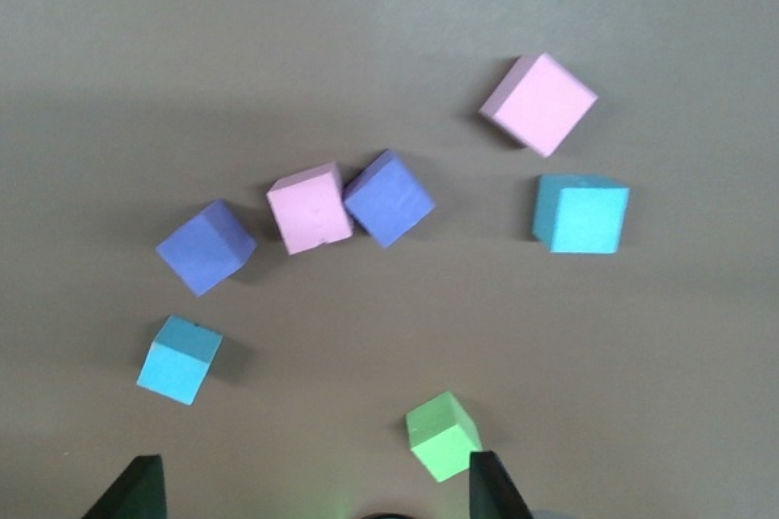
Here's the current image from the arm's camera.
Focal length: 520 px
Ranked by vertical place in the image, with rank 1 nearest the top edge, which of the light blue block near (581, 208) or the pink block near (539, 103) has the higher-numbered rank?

the light blue block

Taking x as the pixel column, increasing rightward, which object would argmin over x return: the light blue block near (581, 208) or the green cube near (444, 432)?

the green cube

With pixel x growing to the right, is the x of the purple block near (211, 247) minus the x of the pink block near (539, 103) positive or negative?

negative

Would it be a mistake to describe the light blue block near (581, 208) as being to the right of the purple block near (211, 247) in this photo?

no

